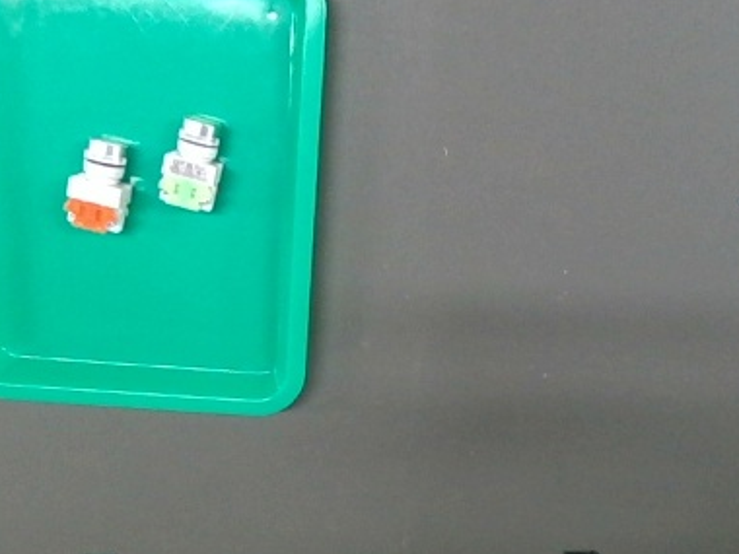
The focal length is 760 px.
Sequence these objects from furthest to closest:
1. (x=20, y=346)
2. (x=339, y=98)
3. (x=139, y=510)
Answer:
(x=139, y=510) → (x=20, y=346) → (x=339, y=98)

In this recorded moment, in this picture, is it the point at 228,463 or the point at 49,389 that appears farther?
the point at 228,463

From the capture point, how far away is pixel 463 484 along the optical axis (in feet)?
2.06

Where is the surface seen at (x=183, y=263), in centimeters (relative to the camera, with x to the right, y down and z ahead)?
(-14.1, -1.0, 58.1)

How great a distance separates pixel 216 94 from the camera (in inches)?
21.70

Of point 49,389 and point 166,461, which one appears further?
point 166,461

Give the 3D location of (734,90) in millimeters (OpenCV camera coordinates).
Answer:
(269, -138, 554)

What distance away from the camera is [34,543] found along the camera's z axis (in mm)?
639

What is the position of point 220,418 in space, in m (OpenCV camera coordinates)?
(-0.121, 0.116, 0.614)

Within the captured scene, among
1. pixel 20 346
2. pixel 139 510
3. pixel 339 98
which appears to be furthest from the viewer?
pixel 139 510

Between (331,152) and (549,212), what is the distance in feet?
0.56

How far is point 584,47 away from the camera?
0.55 meters

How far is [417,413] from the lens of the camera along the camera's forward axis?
24.15 inches

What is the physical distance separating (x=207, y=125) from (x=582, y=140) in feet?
0.89

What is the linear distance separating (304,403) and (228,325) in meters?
0.09

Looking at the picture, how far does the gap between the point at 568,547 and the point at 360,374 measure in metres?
0.24

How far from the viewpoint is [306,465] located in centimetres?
62.4

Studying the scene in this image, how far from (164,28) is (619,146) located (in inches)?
13.37

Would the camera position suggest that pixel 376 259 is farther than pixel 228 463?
No

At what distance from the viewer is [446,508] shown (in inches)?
24.97

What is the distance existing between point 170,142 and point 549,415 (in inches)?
14.43

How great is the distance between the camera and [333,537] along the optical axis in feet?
2.10

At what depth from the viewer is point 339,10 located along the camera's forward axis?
539 millimetres
